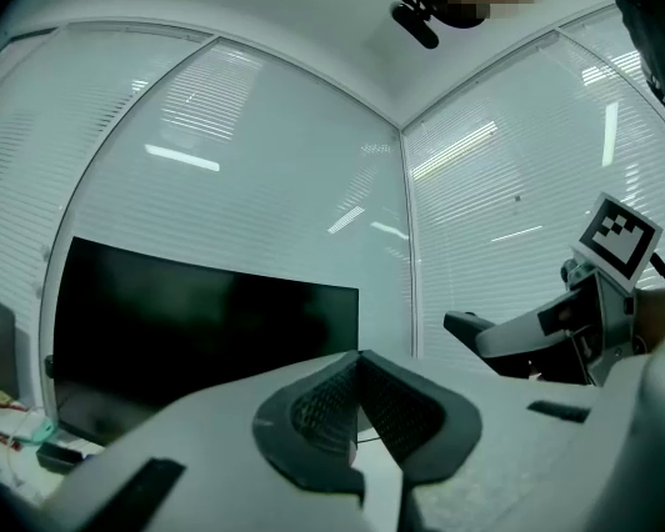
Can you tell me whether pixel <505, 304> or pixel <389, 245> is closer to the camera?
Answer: pixel <505, 304>
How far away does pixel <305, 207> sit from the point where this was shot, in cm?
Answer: 61.5 centimetres
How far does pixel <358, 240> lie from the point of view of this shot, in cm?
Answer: 69.5 centimetres
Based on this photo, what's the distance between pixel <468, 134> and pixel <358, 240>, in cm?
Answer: 73.6 centimetres
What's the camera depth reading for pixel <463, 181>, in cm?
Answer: 64.9 centimetres
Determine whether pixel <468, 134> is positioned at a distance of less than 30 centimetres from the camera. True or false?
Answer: false
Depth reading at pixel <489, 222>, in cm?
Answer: 54.3 centimetres
